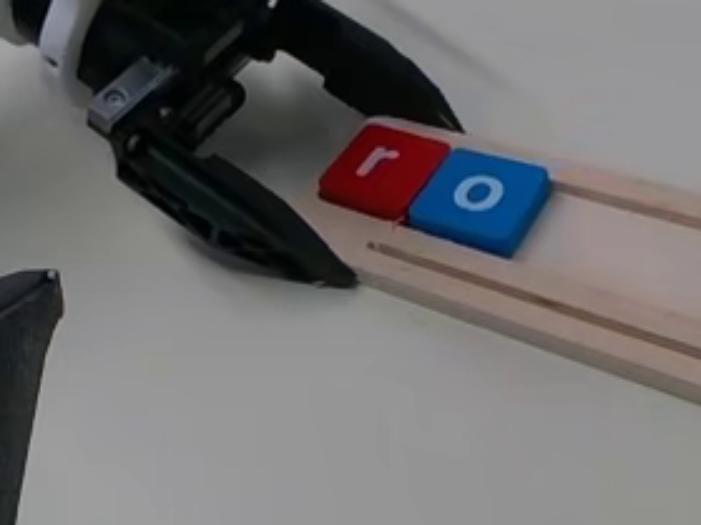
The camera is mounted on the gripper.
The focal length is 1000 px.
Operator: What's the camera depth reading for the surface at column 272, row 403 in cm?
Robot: 25.3 cm or so.
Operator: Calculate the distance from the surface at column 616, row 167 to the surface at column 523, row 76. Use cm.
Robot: Roughly 5.2 cm.
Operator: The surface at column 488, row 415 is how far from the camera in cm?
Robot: Close to 24.1 cm.
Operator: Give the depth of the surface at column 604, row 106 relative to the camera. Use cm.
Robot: About 30.6 cm.
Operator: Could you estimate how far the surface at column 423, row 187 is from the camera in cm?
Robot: Approximately 28.9 cm.
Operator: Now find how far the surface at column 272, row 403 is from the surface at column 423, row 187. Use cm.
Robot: Roughly 7.9 cm.
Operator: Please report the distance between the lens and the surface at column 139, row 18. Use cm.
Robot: 28.3 cm from the camera.
